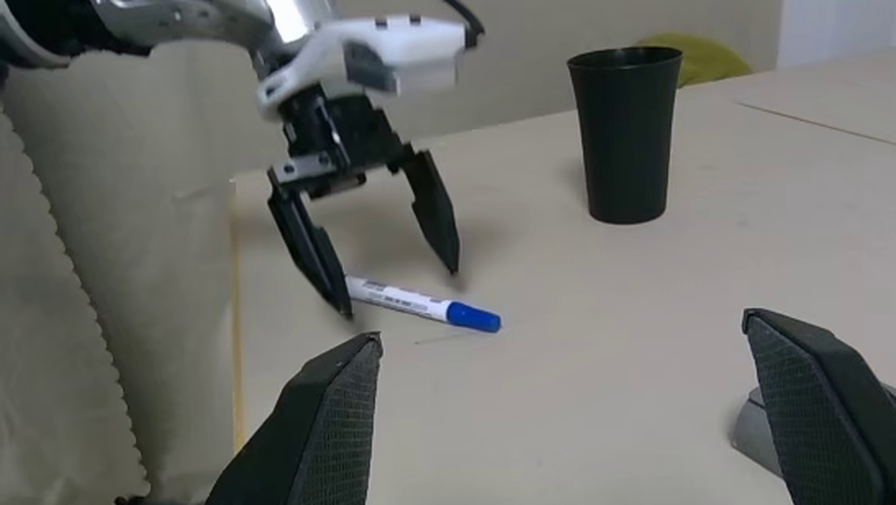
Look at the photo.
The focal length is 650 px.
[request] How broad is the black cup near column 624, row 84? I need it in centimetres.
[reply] 6.7 centimetres
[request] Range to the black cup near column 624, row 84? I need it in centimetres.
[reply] 45.9 centimetres
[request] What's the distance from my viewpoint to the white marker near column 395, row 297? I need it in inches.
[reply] 16.9 inches
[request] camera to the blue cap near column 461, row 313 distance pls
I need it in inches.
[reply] 15.7 inches
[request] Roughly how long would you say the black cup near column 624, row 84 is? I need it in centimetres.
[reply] 13.7 centimetres
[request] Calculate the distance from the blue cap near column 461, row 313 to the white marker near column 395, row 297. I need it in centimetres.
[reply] 5.6 centimetres
